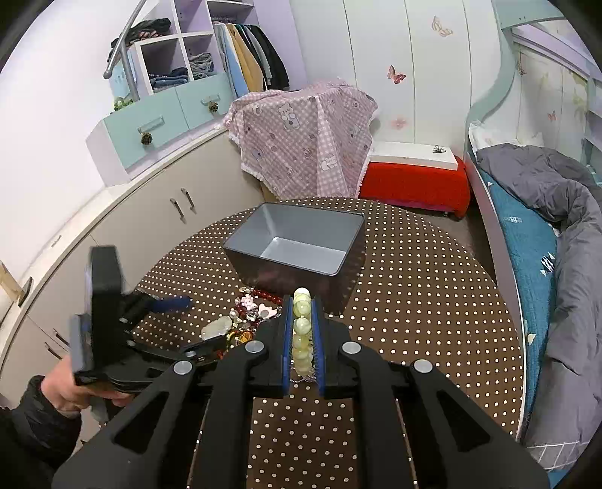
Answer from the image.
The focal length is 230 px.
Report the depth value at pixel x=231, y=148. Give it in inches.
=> 40.4 inches
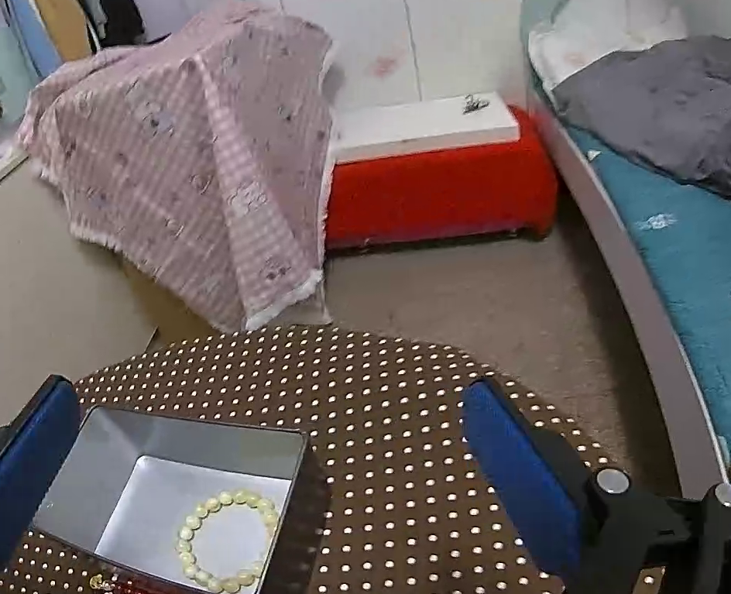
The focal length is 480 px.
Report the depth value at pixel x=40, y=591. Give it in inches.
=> 8.5 inches
